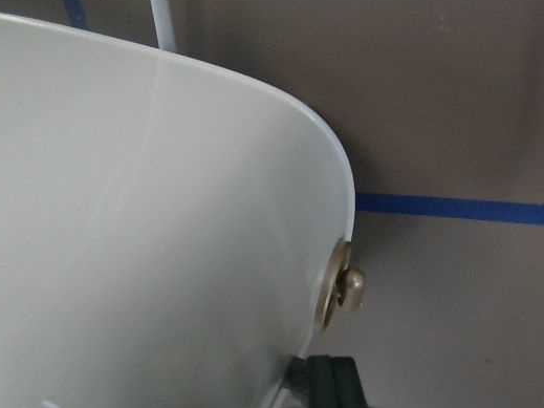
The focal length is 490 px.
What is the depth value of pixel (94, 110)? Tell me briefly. The camera is separated from pixel (94, 110) by 166 mm.
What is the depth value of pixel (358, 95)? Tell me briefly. The camera is separated from pixel (358, 95) by 197 mm.
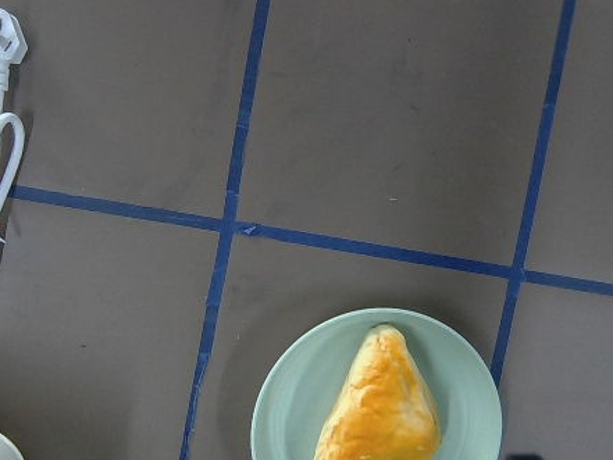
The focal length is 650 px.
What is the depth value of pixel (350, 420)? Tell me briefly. The camera is separated from pixel (350, 420) by 480 mm.
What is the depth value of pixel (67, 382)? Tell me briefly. The camera is separated from pixel (67, 382) by 487 mm.
